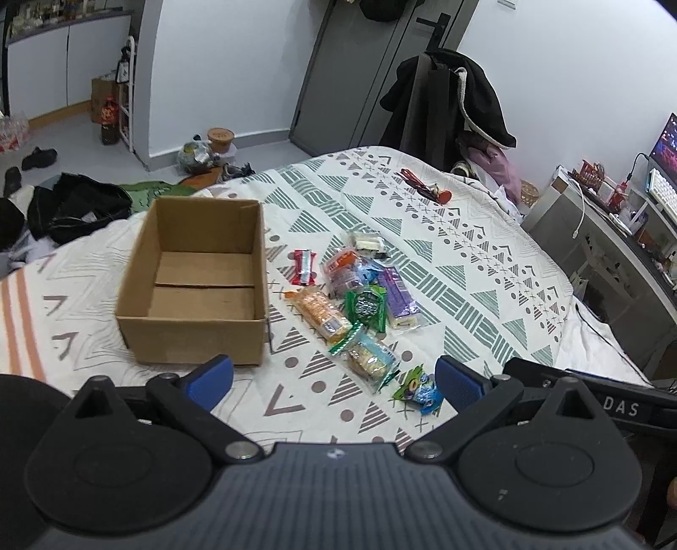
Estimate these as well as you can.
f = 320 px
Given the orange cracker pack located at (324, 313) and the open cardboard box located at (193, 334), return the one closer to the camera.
the open cardboard box
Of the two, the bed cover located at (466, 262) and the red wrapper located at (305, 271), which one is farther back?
the bed cover
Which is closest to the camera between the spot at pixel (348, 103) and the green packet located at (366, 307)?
the green packet located at (366, 307)
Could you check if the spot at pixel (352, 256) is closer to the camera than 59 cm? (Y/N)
Y
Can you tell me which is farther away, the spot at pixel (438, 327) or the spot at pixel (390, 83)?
the spot at pixel (390, 83)
